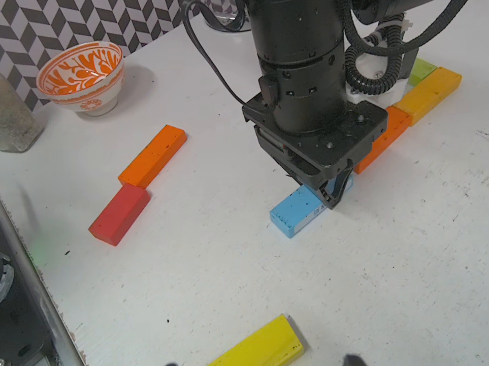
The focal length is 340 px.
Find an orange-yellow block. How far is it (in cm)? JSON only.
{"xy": [160, 150], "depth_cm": 39.4}
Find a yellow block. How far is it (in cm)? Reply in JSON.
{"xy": [264, 353], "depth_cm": 24.6}
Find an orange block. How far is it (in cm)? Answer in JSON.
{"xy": [400, 120], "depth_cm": 37.1}
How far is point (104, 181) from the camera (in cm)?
39.1
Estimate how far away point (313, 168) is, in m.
0.240
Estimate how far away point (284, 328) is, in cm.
25.4
